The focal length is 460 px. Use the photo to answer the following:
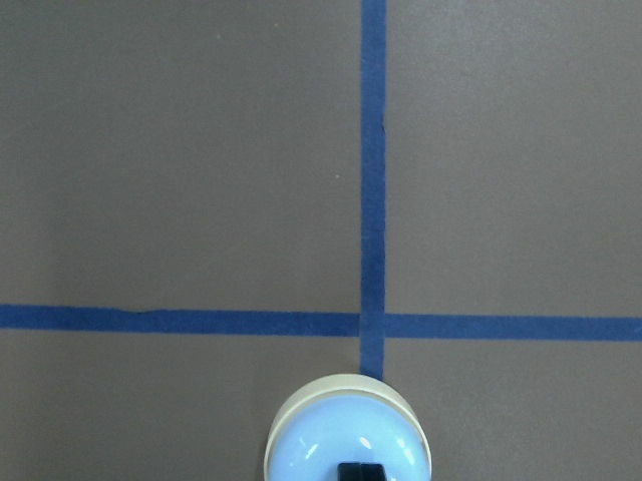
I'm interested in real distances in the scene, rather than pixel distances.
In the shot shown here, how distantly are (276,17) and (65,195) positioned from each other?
4.41 inches

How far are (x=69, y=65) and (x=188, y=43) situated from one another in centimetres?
4.9

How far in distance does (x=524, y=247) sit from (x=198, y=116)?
0.470 feet

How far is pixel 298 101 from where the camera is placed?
0.188m

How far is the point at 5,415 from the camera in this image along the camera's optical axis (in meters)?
0.191

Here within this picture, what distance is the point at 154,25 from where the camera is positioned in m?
0.186

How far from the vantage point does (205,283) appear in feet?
0.621

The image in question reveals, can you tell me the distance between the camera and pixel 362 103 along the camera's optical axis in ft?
0.616

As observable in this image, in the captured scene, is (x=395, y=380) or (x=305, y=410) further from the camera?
(x=395, y=380)

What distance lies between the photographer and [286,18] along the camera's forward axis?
0.612 feet

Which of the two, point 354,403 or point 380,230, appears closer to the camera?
point 354,403

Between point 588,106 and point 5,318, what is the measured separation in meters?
0.254

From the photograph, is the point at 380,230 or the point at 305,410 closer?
the point at 305,410

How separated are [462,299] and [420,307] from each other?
18 millimetres

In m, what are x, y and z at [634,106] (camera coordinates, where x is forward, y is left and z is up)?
(0.189, -0.128, 0.054)

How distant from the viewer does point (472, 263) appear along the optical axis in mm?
190

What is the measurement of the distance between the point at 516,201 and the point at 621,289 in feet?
0.187

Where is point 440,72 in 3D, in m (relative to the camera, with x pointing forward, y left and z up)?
(0.188, -0.049, 0.068)

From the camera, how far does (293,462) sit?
16.1 cm

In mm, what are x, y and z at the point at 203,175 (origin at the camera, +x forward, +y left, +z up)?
(188, 48, 26)

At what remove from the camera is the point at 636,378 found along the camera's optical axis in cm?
19.2
